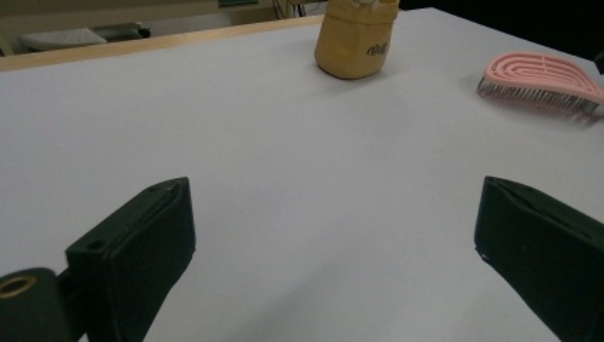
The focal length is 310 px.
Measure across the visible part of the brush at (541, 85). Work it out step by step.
True size ≈ 6.0 cm
Endpoints: (537, 107), (548, 56)
Size in the image = √((548 − 537)² + (107 − 56)²) = 52 px
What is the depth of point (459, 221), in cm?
20.3
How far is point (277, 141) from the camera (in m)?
0.25
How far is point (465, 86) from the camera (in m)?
0.36
